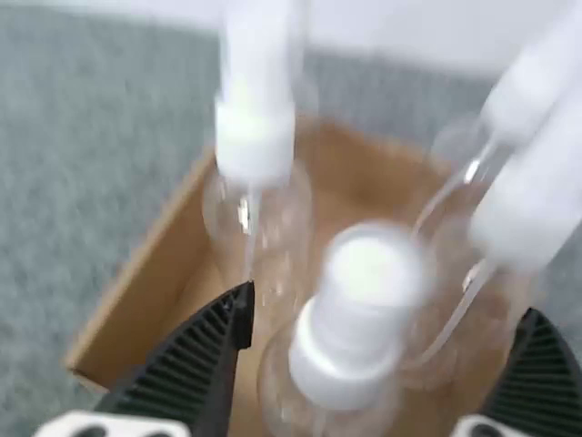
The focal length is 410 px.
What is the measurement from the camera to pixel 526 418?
0.073 m

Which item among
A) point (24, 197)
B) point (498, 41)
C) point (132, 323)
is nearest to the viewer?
point (132, 323)

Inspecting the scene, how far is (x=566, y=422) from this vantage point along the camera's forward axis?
0.074 m

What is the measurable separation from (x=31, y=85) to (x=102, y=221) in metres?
0.170

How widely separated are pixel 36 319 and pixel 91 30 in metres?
0.292

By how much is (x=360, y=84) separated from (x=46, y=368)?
34.9cm

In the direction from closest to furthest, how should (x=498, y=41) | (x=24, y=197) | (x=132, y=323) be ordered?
(x=132, y=323)
(x=24, y=197)
(x=498, y=41)

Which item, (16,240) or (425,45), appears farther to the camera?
(425,45)

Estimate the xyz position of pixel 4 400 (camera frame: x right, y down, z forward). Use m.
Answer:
(-0.163, 0.100, 0.224)

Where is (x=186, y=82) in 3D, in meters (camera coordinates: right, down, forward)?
(-0.101, -0.123, 0.371)

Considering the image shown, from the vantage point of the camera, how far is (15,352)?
0.242 m

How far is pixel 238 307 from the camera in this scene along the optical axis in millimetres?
113

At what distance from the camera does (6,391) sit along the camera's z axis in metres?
0.227

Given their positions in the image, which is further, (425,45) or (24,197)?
(425,45)

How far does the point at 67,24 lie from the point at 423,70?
0.361m

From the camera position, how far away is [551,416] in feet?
0.242

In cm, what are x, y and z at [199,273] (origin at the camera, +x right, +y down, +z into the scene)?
(-6.5, 3.6, 27.2)

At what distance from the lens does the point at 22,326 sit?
0.252m

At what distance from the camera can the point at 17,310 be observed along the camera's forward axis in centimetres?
25.7

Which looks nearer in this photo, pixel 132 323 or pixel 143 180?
pixel 132 323

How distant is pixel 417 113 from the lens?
398mm

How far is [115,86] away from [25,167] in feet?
0.348

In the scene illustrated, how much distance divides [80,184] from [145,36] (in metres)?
0.179
